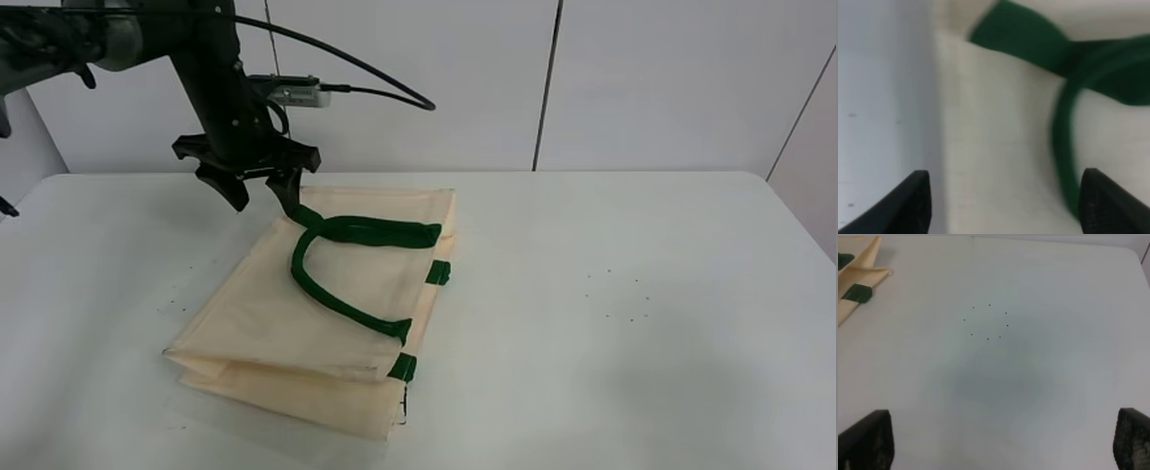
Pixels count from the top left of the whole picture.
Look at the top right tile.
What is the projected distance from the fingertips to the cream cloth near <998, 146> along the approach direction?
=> 4.5 inches.
